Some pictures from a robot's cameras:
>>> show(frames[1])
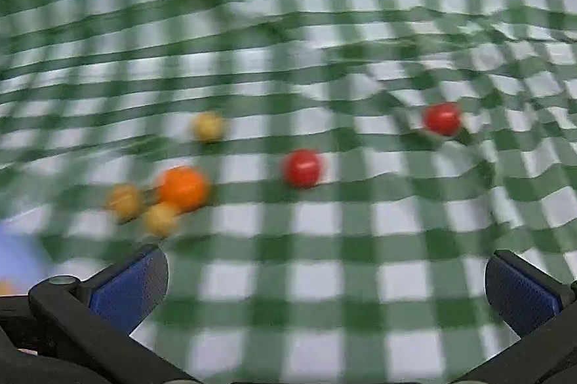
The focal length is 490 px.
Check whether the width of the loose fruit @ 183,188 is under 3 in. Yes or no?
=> yes
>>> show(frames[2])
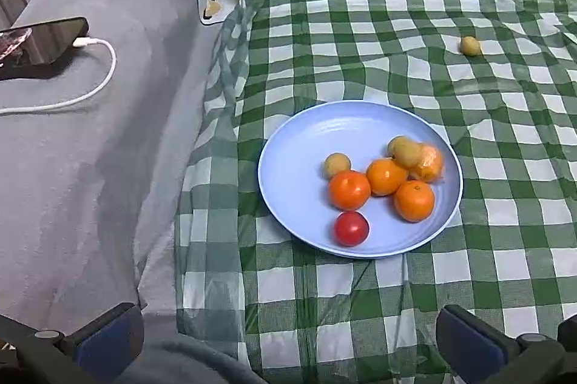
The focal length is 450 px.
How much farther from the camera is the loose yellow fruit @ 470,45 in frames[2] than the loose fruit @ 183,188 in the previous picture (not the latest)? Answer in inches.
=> 7.7 in
